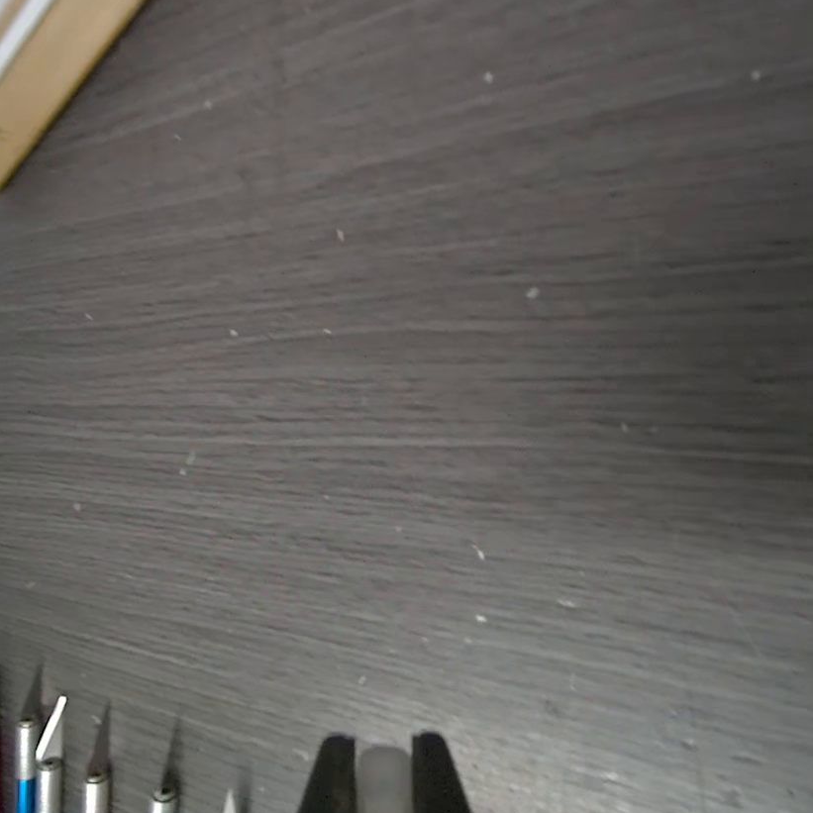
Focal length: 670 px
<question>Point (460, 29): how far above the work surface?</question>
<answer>0.0 centimetres</answer>
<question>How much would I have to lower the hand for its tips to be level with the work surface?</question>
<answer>6.6 centimetres</answer>
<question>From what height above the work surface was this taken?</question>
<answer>14.5 centimetres</answer>
